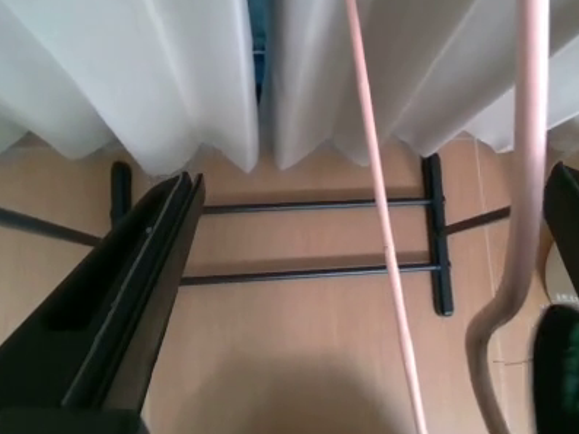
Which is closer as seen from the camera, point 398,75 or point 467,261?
point 398,75

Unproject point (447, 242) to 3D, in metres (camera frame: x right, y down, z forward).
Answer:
(0.385, 0.062, 1.142)

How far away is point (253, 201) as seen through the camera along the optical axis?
1155 millimetres

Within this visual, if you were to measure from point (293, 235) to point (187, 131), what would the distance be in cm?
33.9

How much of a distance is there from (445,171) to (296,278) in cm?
46.7

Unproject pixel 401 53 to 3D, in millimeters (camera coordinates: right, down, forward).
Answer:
(153, -225, 637)

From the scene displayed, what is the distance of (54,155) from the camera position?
1.151 metres

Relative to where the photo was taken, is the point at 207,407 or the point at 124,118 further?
the point at 207,407

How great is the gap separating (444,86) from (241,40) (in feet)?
1.504

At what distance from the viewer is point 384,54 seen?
0.673 meters

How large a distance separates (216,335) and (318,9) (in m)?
0.798

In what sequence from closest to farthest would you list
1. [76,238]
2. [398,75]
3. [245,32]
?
1. [245,32]
2. [398,75]
3. [76,238]

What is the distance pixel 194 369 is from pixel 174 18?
0.751 m

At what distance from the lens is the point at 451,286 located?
1.120 m

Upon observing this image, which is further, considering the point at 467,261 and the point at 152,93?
the point at 467,261

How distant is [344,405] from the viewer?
1.089 metres

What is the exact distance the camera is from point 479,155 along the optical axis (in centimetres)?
120.6

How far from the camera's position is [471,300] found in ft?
3.750

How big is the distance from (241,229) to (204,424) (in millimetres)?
431

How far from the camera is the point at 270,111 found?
2.759ft

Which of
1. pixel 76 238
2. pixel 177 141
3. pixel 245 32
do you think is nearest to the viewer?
pixel 245 32

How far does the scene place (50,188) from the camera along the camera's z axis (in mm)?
1143

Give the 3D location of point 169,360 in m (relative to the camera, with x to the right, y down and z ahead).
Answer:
(-0.257, 0.311, 1.077)
